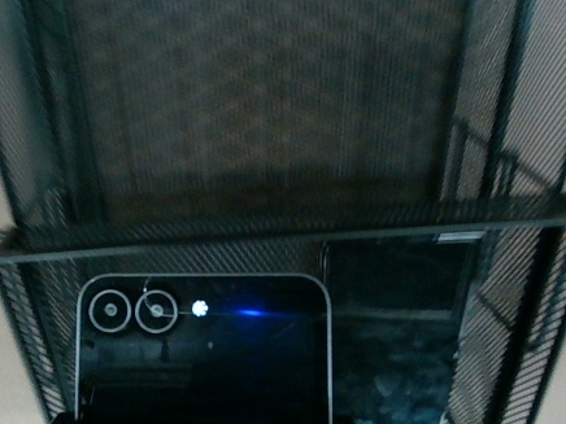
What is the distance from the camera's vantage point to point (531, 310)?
256 mm

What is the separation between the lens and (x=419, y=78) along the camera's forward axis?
0.331 m

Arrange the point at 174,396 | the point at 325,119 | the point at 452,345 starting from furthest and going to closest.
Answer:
the point at 325,119 → the point at 452,345 → the point at 174,396

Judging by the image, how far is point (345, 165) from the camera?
35.1 cm

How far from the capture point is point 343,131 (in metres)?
0.340

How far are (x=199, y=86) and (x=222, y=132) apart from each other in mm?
33

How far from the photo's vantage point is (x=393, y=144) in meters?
0.349

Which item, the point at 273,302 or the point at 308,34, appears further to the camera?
the point at 308,34

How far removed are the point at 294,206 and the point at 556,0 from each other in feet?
0.617

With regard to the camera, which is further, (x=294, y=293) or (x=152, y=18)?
(x=152, y=18)

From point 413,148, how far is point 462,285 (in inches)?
5.42

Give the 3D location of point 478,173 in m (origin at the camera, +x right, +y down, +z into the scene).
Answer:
(0.116, -0.023, 0.311)

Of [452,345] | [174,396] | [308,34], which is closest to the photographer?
[174,396]

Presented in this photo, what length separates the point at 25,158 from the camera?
0.706 ft

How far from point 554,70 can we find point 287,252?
0.143 meters

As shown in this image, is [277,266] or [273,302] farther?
[277,266]

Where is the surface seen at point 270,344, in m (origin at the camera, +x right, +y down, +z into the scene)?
(-0.004, 0.039, 0.146)

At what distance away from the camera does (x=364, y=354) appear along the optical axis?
0.810 feet

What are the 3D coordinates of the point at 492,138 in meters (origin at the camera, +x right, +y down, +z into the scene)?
(0.115, -0.040, 0.291)

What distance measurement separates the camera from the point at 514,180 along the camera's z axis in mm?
269

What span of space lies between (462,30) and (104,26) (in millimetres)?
214

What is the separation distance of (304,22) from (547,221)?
0.590 feet

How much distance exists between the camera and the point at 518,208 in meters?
0.216
